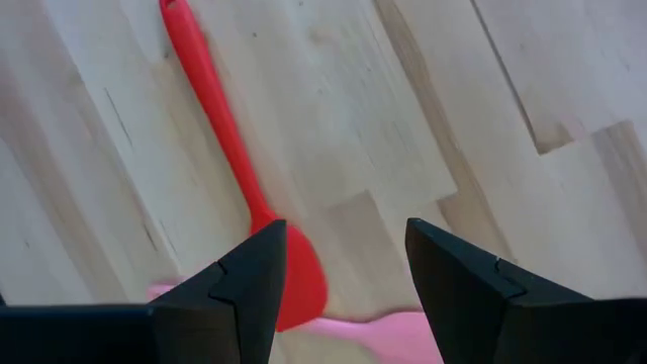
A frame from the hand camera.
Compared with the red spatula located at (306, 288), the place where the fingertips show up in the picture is higher.
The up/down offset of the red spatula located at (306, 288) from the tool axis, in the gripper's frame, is 70 millimeters down.
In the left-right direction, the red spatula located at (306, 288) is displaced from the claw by 20 millimeters left.
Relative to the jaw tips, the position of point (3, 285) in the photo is lower.
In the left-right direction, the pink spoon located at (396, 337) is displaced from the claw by 32 millimeters right.
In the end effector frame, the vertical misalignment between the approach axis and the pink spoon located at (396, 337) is 94 millimeters down.
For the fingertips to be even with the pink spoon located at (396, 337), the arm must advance 50 millimeters.
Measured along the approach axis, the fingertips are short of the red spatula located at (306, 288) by 63 millimeters.
